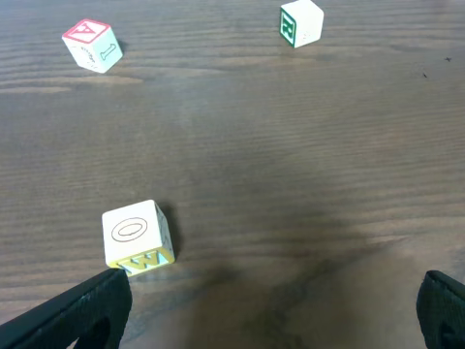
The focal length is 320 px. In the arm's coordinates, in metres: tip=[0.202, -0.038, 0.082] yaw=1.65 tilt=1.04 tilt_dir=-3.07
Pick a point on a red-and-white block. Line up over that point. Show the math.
Red-and-white block: at (89, 39)
Spot straight below the gripper: (266, 330)
Offset right in the picture ~ -0.153 m
Offset up in the picture ~ 0.214 m
Picture right, in the arm's axes = (cos(yaw), sin(yaw)) = (cos(1.65), sin(1.65)) = (-0.079, 0.997)
Picture up, in the arm's axes = (-sin(yaw), cos(yaw)) = (-0.997, -0.079)
Move = offset right * picture right + offset up * picture up = -0.153 * (-0.079, 0.997) + 0.214 * (-0.997, -0.079) = (-0.201, -0.169) m
Goal = tip + move = (0.202, -0.038) + (-0.201, -0.169) = (0.001, -0.207) m
Distance to move = sqrt((-0.201)**2 + (-0.169)**2) = 0.263 m
Lined up before the move (within 0.02 m)? 0.263 >= 0.02, so no
